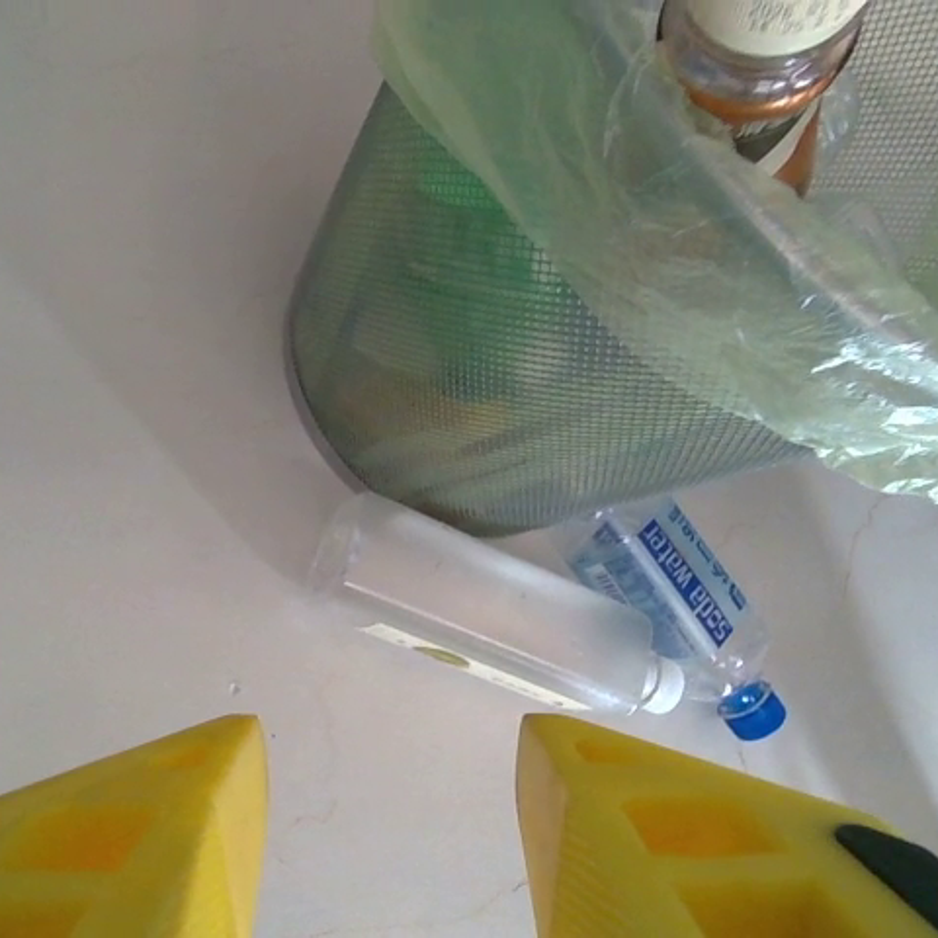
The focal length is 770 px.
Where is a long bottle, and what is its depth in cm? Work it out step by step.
Position in the image: (495, 626)
Edges: (319, 543), (685, 691)
Span in the image = sqrt((685 - 319)^2 + (691 - 543)^2) = 395 px
Real span ≈ 21.2 cm
Depth = focal length * real span / span in the image = 770 * 21.2 / 395 = 41.3 cm
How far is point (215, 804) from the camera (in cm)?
7.0
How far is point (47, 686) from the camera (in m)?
0.332
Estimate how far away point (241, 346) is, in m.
0.411
